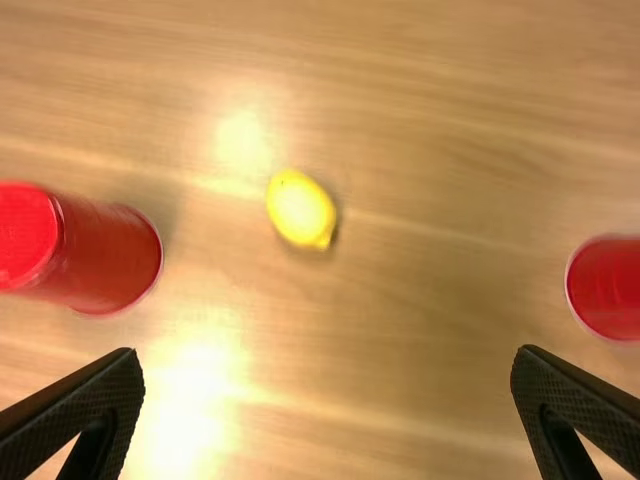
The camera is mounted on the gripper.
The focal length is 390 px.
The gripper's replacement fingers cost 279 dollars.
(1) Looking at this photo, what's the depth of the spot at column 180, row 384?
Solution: 311 millimetres
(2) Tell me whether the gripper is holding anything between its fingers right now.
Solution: No, there is nothing held between the gripper's fingers.
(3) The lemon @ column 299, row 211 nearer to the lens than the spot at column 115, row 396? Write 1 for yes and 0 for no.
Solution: 0
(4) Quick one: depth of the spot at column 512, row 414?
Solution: 318 millimetres
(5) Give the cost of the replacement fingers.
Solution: 279 dollars
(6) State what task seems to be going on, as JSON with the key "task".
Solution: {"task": "picking up the small yellow lemon-like object from the table"}
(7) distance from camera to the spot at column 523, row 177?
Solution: 354 millimetres
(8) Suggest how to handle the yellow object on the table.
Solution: Grip it gently around its middle.
